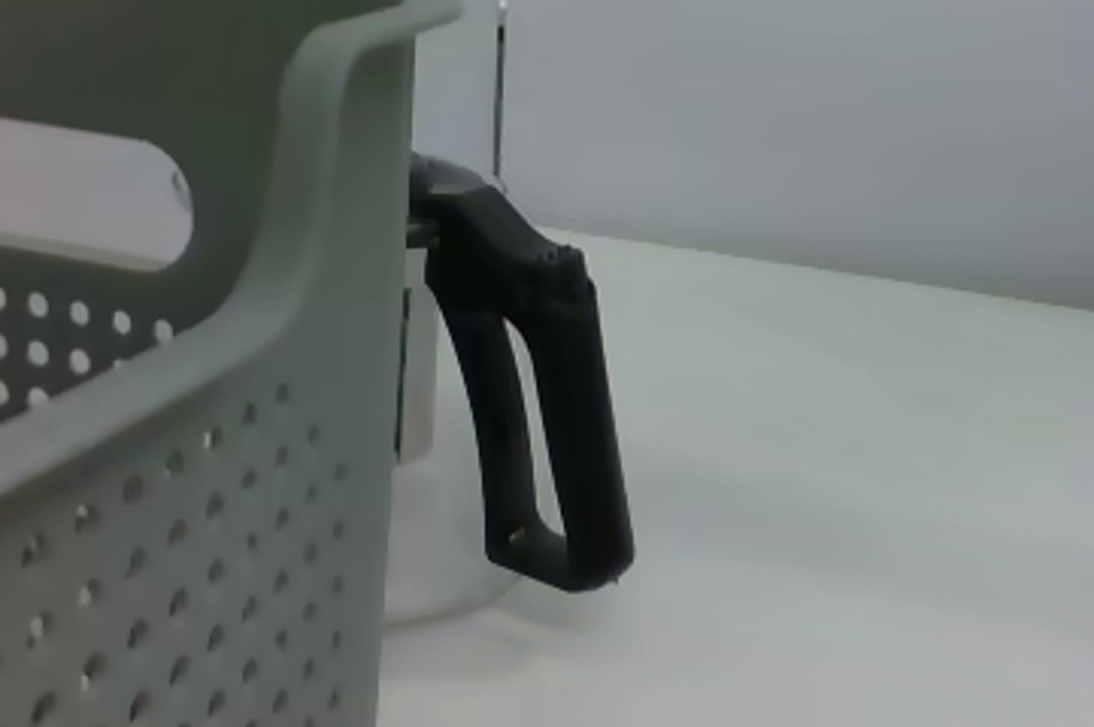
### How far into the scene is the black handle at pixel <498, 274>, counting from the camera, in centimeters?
47.4

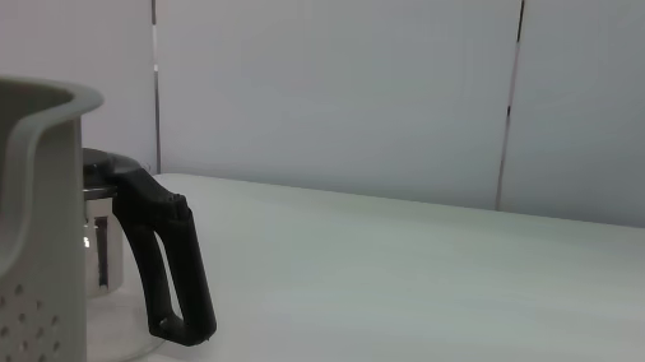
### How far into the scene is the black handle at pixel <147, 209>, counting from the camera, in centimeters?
44.6

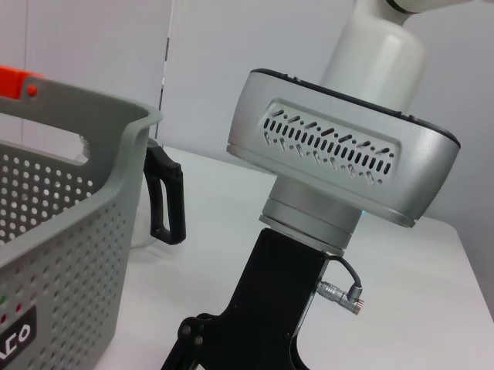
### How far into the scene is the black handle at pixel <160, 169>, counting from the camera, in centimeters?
50.1

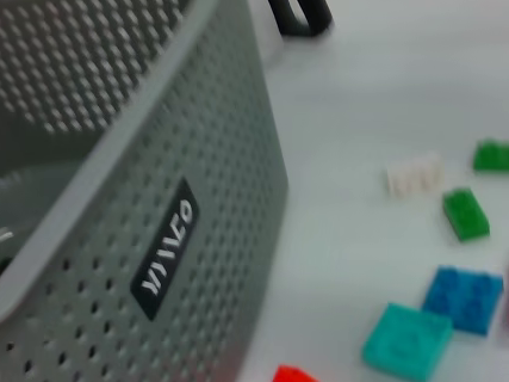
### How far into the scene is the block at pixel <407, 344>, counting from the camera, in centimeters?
33.4

